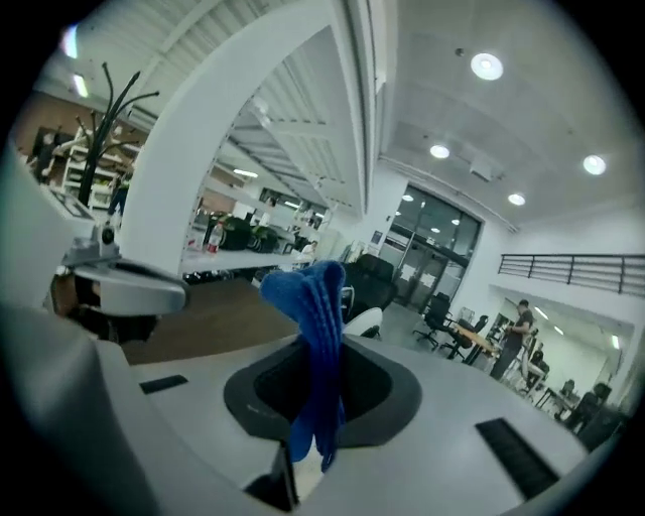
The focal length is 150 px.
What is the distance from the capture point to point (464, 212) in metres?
4.58

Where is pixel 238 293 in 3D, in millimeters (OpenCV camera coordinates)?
(-351, 138, 552)

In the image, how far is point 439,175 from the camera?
431.6 cm

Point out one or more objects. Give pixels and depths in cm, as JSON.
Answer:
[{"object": "folded blue terry cloth", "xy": [314, 303], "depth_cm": 8.6}]

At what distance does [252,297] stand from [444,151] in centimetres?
552.5

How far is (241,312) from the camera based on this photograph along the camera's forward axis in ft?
1.52

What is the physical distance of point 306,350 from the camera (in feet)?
0.28

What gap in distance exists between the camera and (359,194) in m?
3.22

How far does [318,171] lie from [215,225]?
11.071 feet

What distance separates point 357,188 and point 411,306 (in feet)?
15.35

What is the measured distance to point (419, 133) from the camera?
11.692 ft

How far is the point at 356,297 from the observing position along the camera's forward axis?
120.7 centimetres

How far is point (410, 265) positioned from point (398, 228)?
4.798 ft

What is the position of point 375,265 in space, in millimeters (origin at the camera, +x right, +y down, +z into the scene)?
(432, 53, 1290)

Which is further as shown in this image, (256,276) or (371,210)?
(371,210)

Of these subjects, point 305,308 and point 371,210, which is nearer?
point 305,308

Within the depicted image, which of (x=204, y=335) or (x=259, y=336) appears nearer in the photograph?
(x=204, y=335)

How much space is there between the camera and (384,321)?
3.27 metres
